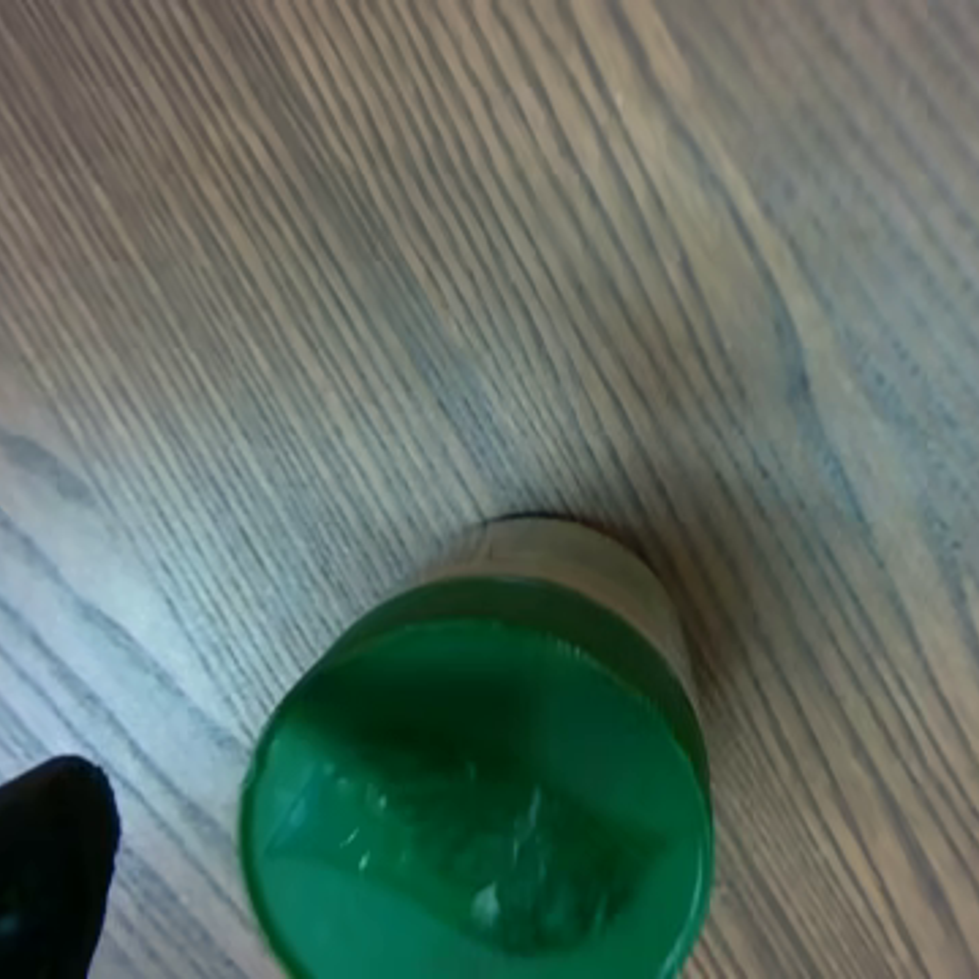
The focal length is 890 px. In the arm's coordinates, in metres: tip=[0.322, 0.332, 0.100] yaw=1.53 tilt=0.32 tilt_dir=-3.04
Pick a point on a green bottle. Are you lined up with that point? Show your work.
Green bottle: pixel (479, 800)
Going straight down, the gripper lands at: (577, 740)
Offset right in the picture ≈ -0.013 m
Offset up in the picture ≈ -0.009 m
Picture right, in the arm's axes = (cos(yaw), sin(yaw)) = (cos(1.53), sin(1.53)) = (0.041, 0.999)
Picture up, in the arm's axes = (-sin(yaw), cos(yaw)) = (-0.999, 0.041)
Move = offset right × picture right + offset up × picture up = -0.013 × (0.041, 0.999) + (-0.009) × (-0.999, 0.041) = (0.008, -0.013) m
Target = tip + move = (0.322, 0.332) + (0.008, -0.013) = (0.330, 0.319) m
Distance to move = √(0.008² + (-0.013)²) = 0.015 m
Lined up (within 0.02 m)? 0.015 < 0.02, so yes
